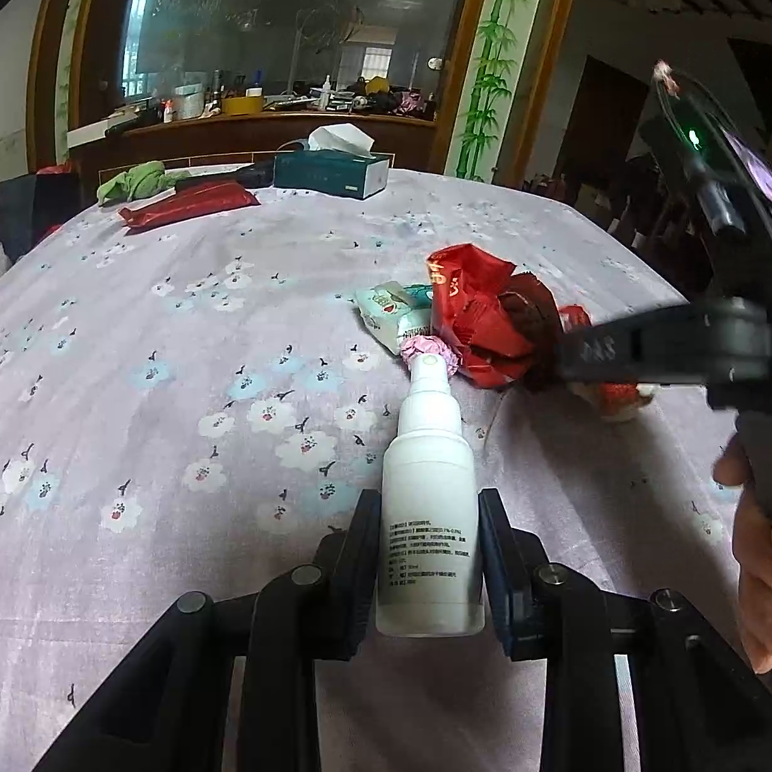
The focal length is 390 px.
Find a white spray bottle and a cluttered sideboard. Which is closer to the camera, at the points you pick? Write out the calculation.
White spray bottle: pixel (429, 448), depth: about 11.5 cm
Cluttered sideboard: pixel (256, 115), depth: about 74.9 cm
Depths: 11.5 < 74.9
Closer to the camera: white spray bottle
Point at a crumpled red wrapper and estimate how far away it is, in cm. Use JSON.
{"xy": [470, 302], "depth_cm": 20.8}
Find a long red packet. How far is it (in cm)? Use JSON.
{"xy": [187, 204], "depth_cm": 34.6}
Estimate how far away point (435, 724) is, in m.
0.10
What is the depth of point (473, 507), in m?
0.11
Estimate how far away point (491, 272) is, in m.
0.20
